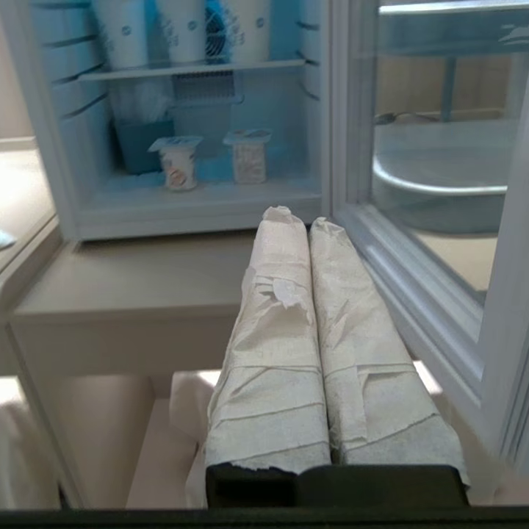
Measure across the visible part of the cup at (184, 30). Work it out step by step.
Real span: about 5.9 cm
Opposite edges: (162, 32), (205, 30)
Span in pixels = sqrt((205 - 162)^2 + (32 - 30)^2) = 43 px
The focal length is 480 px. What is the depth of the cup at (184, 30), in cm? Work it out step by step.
Depth = focal length * real span / span in pixels = 480 * 5.9 / 43 = 65.9 cm
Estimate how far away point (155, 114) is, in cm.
68.7
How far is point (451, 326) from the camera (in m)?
0.350
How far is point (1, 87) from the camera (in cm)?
106.2
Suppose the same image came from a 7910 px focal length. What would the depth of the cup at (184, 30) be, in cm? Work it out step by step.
Depth = focal length * real span / span in pixels = 7910 * 5.9 / 43 = 1085.3 cm
